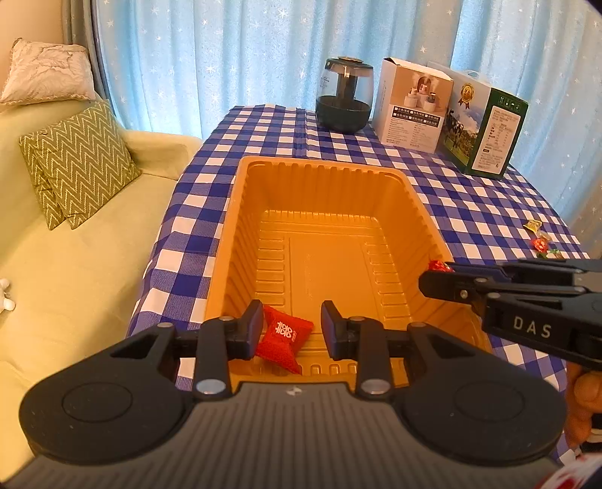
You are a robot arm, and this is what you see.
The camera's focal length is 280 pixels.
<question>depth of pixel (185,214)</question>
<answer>34.3cm or so.</answer>
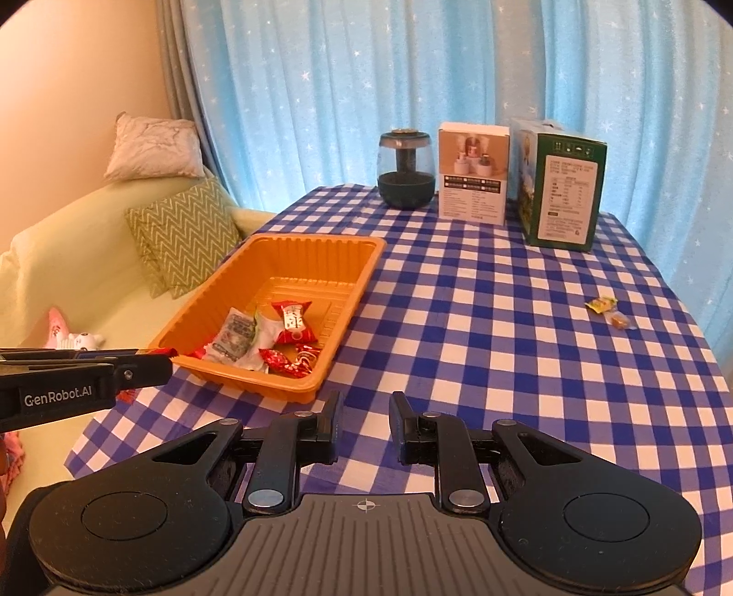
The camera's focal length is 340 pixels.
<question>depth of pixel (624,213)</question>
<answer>67.1cm or so.</answer>
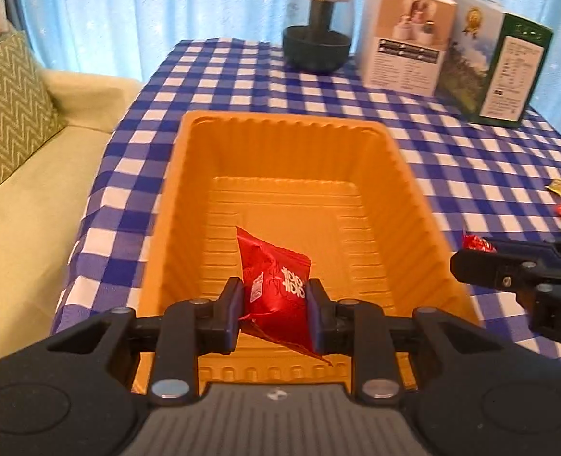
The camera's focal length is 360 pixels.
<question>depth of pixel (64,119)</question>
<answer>96.7cm or so.</answer>
